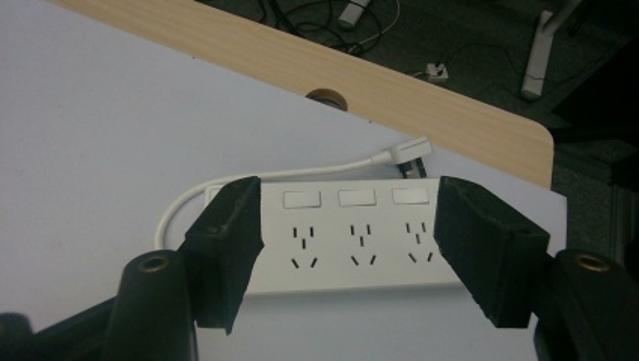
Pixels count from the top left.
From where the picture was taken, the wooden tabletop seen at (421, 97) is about 0.369 meters away.
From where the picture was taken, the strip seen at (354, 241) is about 0.246 meters away.
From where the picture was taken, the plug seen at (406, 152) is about 0.270 meters away.
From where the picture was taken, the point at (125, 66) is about 0.337 meters away.
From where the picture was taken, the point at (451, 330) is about 0.247 meters away.
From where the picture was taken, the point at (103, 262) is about 0.253 meters away.
